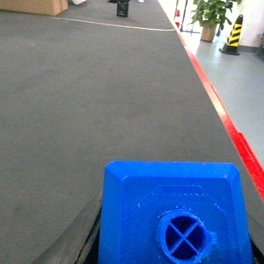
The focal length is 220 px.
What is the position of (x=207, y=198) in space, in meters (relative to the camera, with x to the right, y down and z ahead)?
(0.023, 0.020, 0.065)

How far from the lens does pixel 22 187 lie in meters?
0.359

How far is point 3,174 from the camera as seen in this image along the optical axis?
0.377m

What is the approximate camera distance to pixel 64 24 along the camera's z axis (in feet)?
3.980

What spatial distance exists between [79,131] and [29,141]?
100 millimetres

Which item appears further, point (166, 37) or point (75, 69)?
point (166, 37)

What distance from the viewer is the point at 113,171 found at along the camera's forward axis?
2.73 inches

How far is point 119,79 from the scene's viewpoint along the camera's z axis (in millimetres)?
727

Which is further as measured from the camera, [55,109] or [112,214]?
[55,109]

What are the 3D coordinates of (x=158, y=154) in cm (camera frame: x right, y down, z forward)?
(5.4, 4.5, 44.2)

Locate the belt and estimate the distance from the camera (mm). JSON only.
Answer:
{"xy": [75, 110], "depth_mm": 553}

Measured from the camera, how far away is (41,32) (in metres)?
1.070

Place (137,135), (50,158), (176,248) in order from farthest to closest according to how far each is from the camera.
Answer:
(137,135)
(50,158)
(176,248)

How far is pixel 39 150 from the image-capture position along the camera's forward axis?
0.427m

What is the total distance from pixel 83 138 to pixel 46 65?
0.425 metres

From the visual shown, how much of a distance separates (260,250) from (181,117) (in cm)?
51.7

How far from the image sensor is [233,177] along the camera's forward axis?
0.067 metres

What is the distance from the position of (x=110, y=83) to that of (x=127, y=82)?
0.058 m
